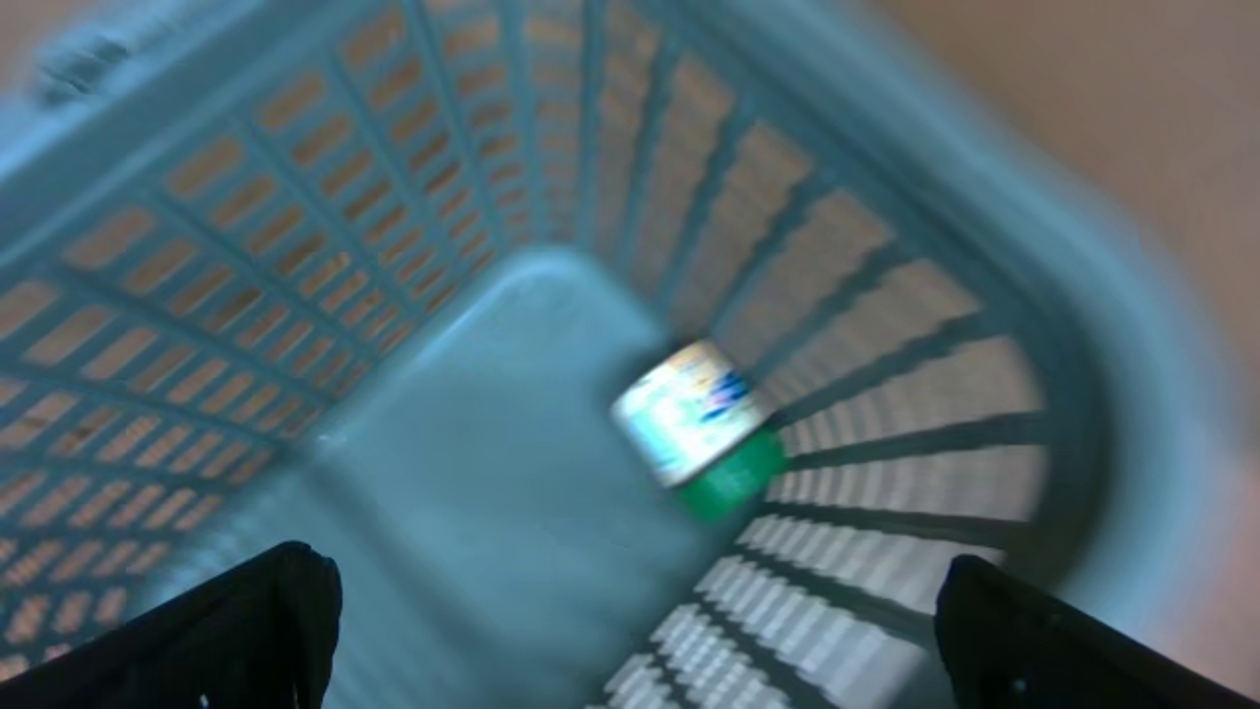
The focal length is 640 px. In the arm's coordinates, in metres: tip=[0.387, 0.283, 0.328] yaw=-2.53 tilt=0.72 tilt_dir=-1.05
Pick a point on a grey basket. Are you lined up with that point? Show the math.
Grey basket: at (382, 215)
Going straight down, the gripper lands at: (589, 539)
Gap right in the picture ≈ -0.101 m
Gap up in the picture ≈ 0.145 m
Picture right, in the arm's axes = (cos(yaw), sin(yaw)) = (cos(-2.53), sin(-2.53)) = (-0.819, -0.574)
Picture up, in the arm's axes = (-sin(yaw), cos(yaw)) = (0.574, -0.819)
Move = gap right × picture right + gap up × picture up = -0.101 × (-0.819, -0.574) + 0.145 × (0.574, -0.819) = (0.166, -0.061) m
Goal = tip + move = (0.387, 0.283) + (0.166, -0.061) = (0.553, 0.222) m
Length of the move = √(0.166² + (-0.061)²) = 0.177 m
Lined up (within 0.02 m)? 0.177 ≥ 0.02, so no
